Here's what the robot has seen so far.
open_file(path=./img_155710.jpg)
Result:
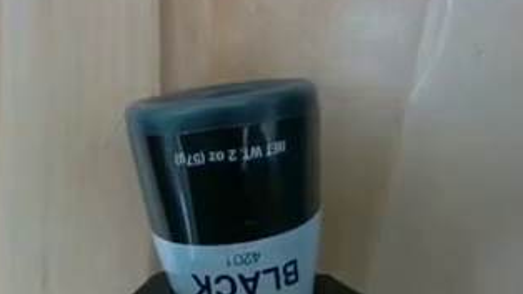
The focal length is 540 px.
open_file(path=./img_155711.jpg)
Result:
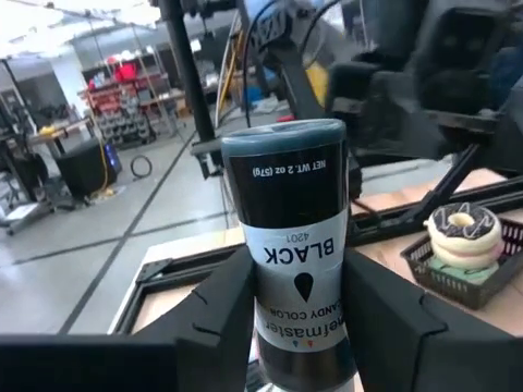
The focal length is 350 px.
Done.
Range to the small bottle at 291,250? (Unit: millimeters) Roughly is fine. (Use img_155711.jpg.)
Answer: It's about 92mm away.
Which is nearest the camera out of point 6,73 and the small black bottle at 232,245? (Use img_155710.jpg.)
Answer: Going with the small black bottle at 232,245.
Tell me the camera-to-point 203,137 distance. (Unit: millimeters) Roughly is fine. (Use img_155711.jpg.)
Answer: 1002mm from the camera.
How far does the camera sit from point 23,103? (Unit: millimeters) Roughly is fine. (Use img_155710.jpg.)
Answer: About 113mm from the camera.
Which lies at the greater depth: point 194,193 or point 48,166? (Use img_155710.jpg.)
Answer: That's point 48,166.
